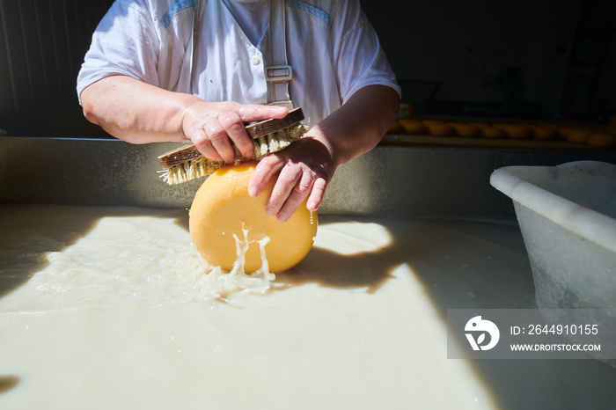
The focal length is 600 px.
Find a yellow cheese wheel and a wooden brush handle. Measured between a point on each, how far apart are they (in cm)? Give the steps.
Yellow cheese wheel: at (249, 216), depth ≈ 85.0 cm
Wooden brush handle: at (250, 129), depth ≈ 81.0 cm
Difference across the image ≈ 11.9 cm
Depth difference = 85.0 − 81.0 = 4.0 cm
Distance = √(difference across the image² + depth difference²) = √(11.9² + 4.0²) = 12.6 cm
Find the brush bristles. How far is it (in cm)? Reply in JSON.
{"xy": [210, 166], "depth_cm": 87.0}
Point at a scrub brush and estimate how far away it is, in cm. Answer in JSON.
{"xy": [260, 137], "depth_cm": 82.2}
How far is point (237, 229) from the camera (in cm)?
85.6
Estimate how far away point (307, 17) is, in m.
1.10
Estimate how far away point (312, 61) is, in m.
1.15
